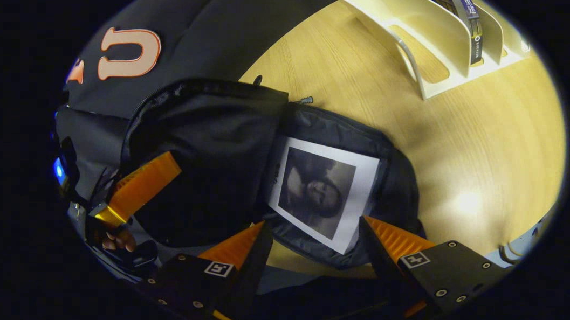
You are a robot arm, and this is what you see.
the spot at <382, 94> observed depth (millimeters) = 213
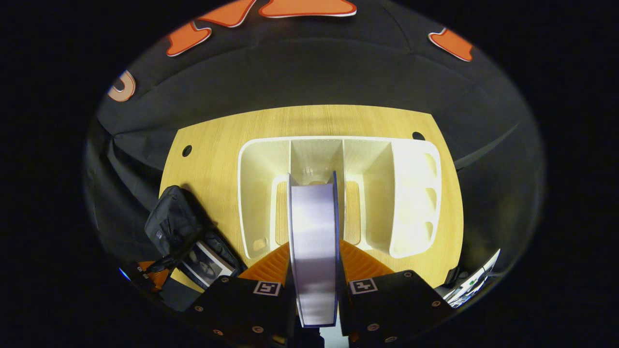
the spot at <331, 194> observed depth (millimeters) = 106
